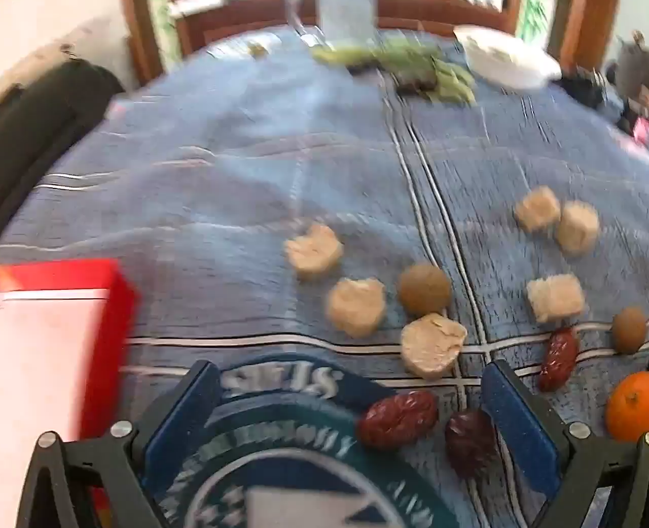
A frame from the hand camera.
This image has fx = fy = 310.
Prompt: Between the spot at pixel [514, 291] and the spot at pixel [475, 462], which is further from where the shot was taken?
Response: the spot at pixel [514, 291]

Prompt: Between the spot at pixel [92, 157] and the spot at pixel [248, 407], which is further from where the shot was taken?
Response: the spot at pixel [92, 157]

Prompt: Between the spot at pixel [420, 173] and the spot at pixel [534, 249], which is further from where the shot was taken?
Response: the spot at pixel [420, 173]

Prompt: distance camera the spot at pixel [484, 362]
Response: approximately 4.4 inches

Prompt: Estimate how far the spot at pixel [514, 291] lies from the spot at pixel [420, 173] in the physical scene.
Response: approximately 3.9 inches

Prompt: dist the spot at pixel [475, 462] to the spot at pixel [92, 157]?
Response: approximately 14.8 inches

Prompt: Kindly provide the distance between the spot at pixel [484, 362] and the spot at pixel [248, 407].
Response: approximately 3.8 inches

